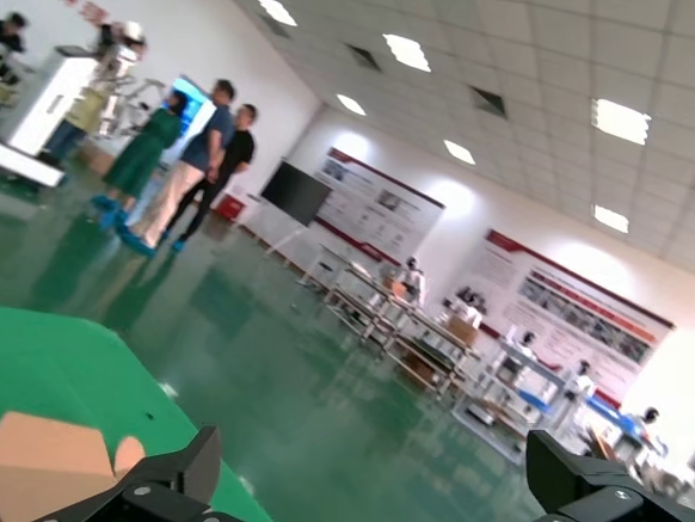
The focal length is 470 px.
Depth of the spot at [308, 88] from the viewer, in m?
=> 7.35 m
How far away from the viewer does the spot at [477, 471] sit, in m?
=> 3.50 m
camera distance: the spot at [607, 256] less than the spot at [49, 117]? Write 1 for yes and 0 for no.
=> 0
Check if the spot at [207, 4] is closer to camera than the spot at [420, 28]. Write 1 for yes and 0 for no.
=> 0
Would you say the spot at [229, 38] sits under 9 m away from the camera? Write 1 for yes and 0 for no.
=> 1
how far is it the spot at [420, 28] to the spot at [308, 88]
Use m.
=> 3.32 m
